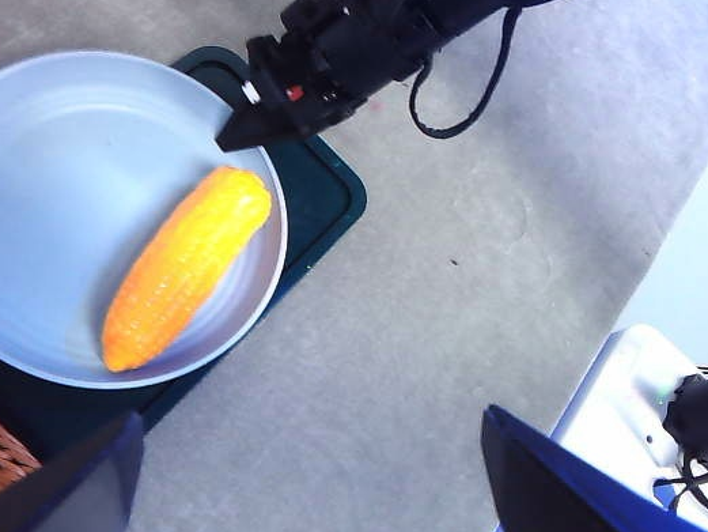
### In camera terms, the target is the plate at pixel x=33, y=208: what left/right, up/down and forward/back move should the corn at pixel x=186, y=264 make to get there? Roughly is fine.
95 millimetres to the left, 33 millimetres up, 25 millimetres forward

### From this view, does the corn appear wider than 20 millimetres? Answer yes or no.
yes

